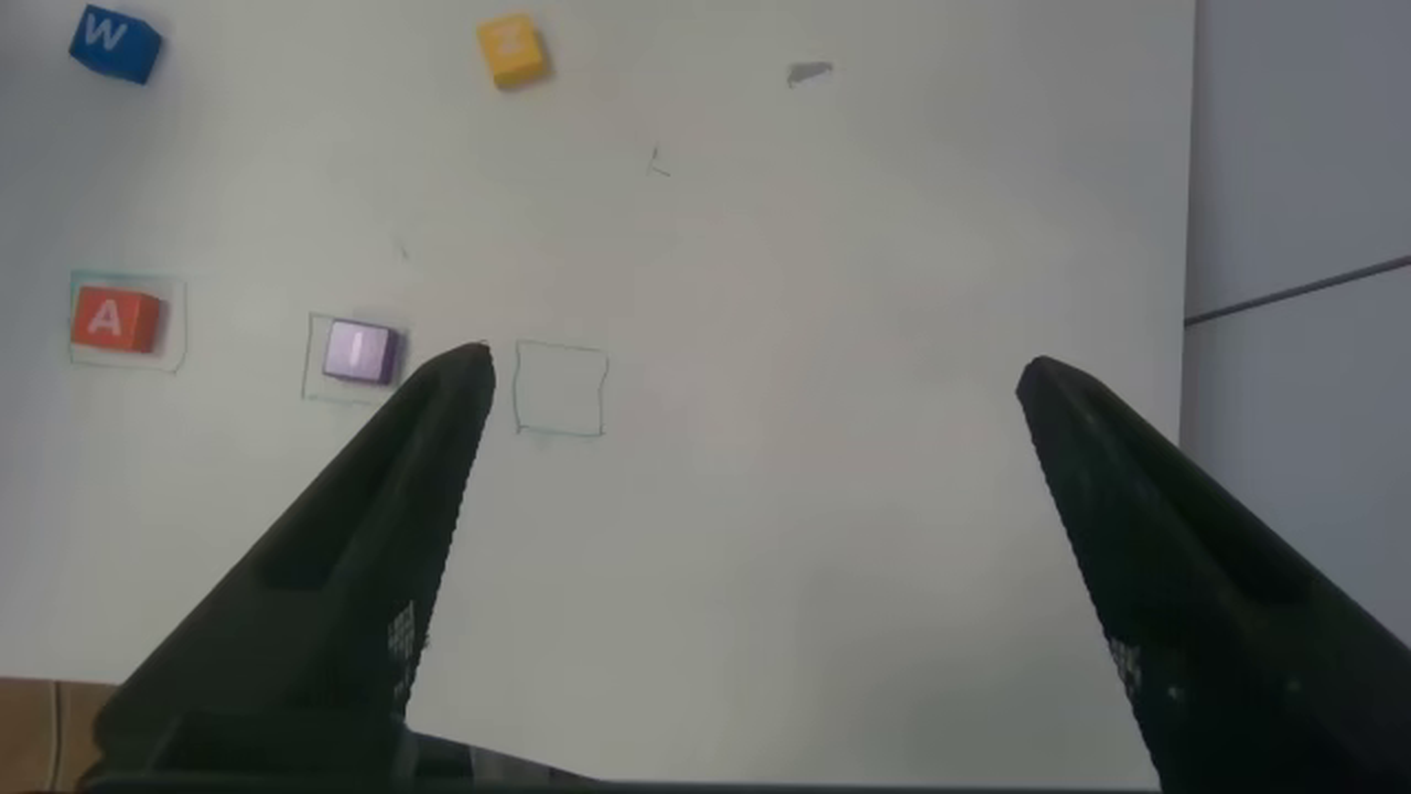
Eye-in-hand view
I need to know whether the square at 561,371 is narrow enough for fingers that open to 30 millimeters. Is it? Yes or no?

no

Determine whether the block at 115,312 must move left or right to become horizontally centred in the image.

right

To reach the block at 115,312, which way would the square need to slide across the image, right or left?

left

